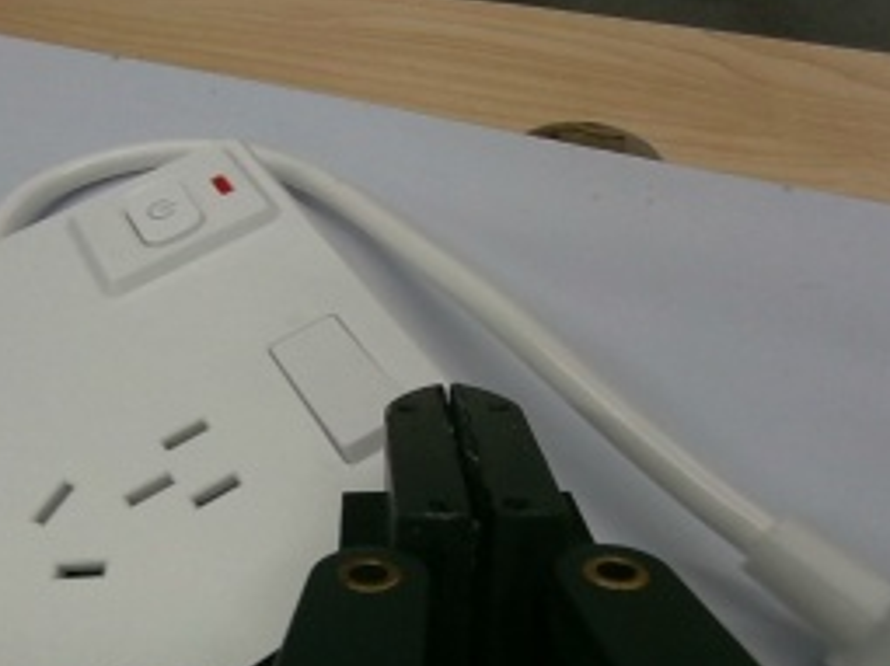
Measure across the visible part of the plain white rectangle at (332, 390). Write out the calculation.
Real size ≈ 1.4 cm
Endpoints: (307, 408), (376, 361)
Size in pixels = √((376 − 307)² + (408 − 361)²) = 83 px
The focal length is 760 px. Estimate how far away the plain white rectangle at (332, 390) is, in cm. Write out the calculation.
Distance from the camera = focal length × real size ÷ size in pixels = 760 × 1.4 ÷ 83 = 12.8 cm
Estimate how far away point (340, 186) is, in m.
0.18
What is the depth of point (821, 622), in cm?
10.2
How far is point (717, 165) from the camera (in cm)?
21.8
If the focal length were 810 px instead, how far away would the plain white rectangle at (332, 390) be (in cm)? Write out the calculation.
Distance from the camera = focal length × real size ÷ size in pixels = 810 × 1.4 ÷ 83 = 13.7 cm
